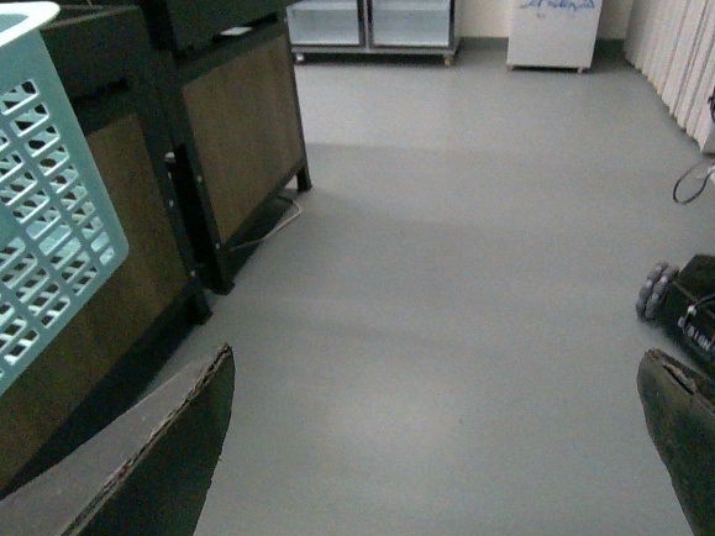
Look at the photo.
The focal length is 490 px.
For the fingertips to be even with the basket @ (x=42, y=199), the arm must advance 23 cm.
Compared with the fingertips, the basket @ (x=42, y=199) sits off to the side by 25 cm left.
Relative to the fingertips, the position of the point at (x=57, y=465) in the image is lower.
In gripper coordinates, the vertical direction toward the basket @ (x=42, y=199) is down.
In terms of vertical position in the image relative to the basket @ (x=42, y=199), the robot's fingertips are further down.
